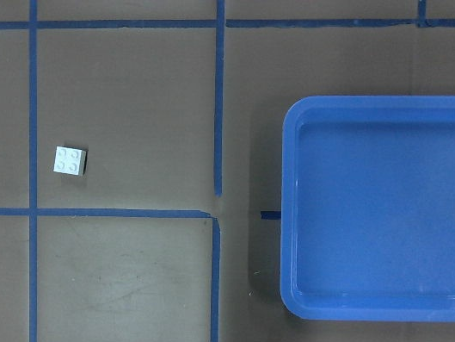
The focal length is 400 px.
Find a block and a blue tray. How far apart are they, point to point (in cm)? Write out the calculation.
Block: at (69, 158), depth ≈ 51.3 cm
Blue tray: at (371, 245), depth ≈ 50.0 cm
Offset across the image ≈ 39.9 cm
Depth offset = 51.3 - 50.0 = 1.3 cm
Total distance = √(offset across the image² + depth offset²) = √(39.9² + 1.3²) = 39.9 cm
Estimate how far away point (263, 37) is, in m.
0.499
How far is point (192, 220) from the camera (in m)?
0.514
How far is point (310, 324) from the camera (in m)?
0.511
